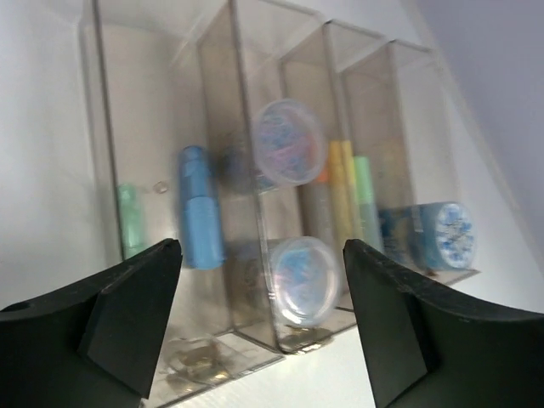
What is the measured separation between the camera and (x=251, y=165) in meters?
0.199

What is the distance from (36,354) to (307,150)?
0.635 ft

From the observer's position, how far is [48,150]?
0.191 metres

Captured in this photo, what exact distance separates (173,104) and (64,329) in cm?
19.5

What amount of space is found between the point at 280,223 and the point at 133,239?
11.5cm

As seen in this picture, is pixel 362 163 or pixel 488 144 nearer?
pixel 362 163

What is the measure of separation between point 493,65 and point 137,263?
523 mm

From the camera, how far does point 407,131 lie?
393 millimetres

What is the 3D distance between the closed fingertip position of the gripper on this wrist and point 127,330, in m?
0.067

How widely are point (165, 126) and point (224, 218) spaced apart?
76mm

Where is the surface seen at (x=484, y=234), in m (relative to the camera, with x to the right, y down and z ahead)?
(0.300, 0.036, 0.471)

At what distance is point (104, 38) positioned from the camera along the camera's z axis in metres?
0.213

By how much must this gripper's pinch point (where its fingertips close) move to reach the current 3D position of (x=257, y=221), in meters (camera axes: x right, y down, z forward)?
(-0.004, -0.009, 0.048)

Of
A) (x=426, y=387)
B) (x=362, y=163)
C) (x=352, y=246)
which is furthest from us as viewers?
(x=362, y=163)

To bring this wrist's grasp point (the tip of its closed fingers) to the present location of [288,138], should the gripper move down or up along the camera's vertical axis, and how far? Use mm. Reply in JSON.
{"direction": "up", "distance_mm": 63}

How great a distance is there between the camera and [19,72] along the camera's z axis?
0.615 feet

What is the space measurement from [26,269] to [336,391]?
253 millimetres

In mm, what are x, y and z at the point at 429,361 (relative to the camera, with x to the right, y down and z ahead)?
(33, 32, 69)

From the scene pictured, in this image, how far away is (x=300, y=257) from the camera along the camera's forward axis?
8.38 inches

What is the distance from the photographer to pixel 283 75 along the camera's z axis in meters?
0.288

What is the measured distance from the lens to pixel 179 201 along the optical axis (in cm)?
22.9

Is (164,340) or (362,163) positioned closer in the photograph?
(164,340)

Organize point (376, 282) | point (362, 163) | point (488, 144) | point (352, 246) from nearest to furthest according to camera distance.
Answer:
point (376, 282)
point (352, 246)
point (362, 163)
point (488, 144)

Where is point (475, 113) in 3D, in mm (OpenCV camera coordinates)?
(305, -144, 499)

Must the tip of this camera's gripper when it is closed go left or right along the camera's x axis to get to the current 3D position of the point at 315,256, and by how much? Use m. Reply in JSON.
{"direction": "right", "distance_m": 0.033}

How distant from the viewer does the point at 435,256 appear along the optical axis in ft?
0.924

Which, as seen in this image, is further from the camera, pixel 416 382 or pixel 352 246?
pixel 352 246
